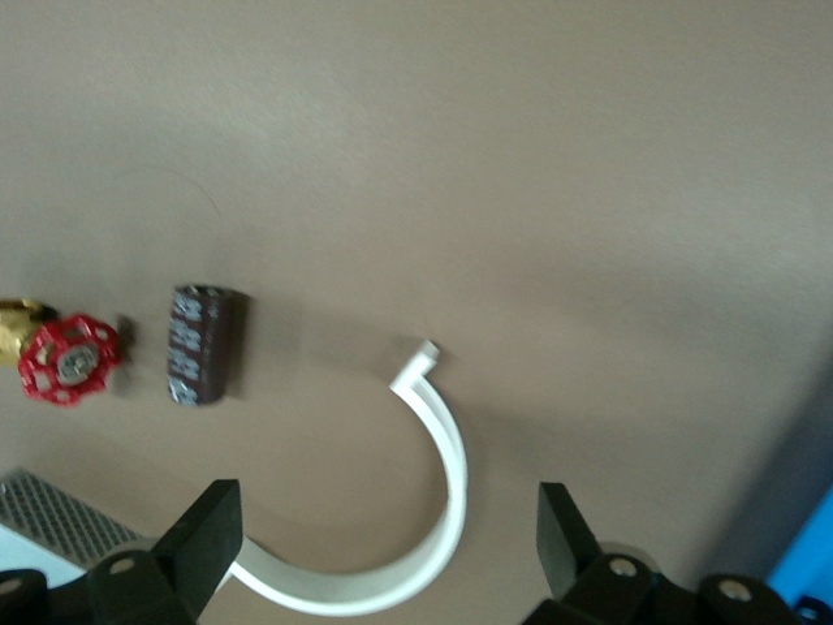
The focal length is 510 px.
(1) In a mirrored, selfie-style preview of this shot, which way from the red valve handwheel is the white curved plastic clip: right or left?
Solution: left
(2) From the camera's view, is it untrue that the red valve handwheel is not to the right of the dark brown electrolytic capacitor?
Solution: no
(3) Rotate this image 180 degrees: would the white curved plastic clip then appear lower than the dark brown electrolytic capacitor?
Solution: no
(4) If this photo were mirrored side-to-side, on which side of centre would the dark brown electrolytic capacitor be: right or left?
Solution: right
